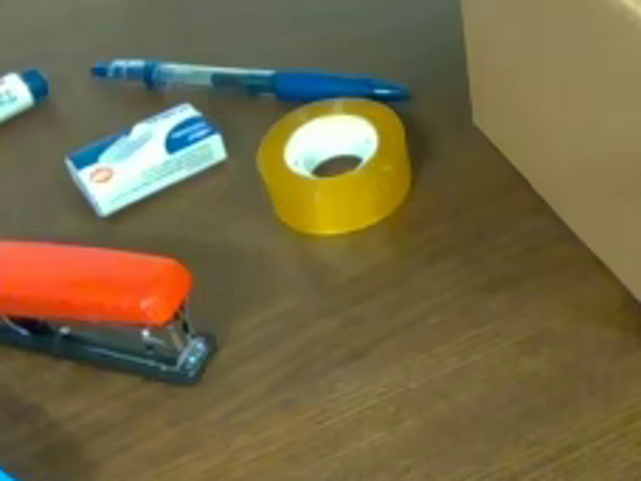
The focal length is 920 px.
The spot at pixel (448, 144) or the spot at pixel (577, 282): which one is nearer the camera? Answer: spot at pixel (577, 282)
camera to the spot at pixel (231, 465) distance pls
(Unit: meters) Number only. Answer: 0.272
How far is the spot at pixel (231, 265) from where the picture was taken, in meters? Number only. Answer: 0.330
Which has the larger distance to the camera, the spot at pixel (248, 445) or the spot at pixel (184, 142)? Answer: spot at pixel (184, 142)
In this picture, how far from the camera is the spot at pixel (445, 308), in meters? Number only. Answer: 0.296
